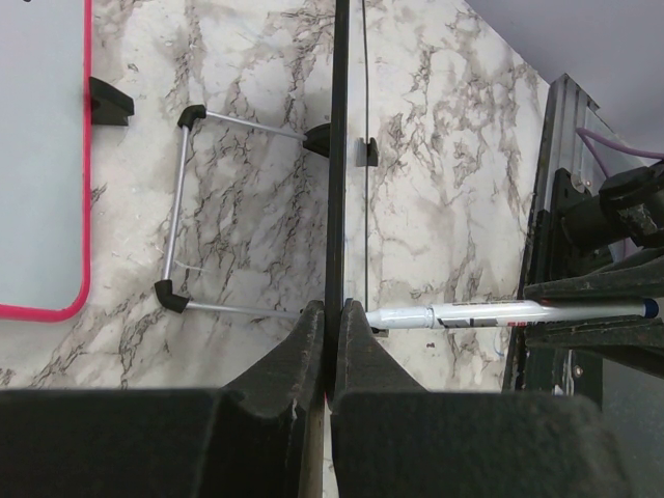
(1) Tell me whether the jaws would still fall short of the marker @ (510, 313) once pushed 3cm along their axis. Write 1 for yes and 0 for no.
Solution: 0
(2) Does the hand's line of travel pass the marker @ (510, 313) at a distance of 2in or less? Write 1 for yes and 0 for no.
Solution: 0
